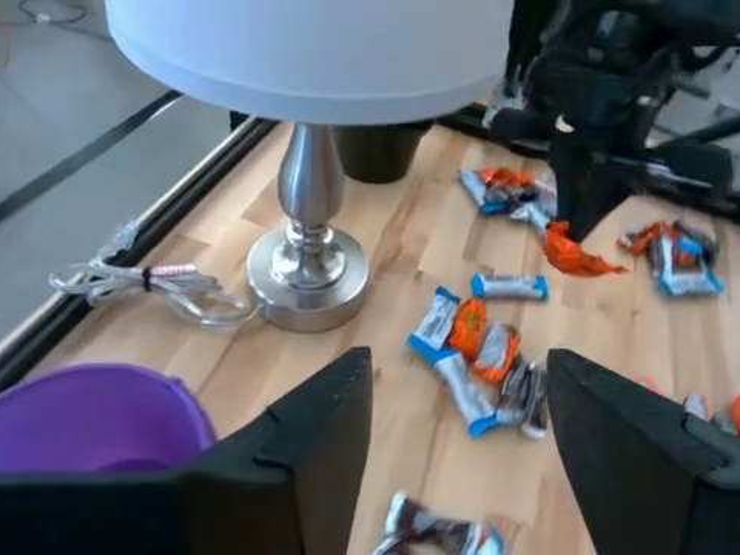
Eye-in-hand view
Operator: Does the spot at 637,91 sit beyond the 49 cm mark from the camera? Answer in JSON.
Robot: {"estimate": false}
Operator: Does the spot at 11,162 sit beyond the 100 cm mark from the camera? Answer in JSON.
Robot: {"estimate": true}
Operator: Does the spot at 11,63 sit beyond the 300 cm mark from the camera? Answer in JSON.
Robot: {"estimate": false}
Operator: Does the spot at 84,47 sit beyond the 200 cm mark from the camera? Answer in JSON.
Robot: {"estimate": true}
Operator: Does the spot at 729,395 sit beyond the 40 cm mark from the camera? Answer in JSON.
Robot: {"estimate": true}
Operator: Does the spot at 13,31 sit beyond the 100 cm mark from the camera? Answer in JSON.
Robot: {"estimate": true}
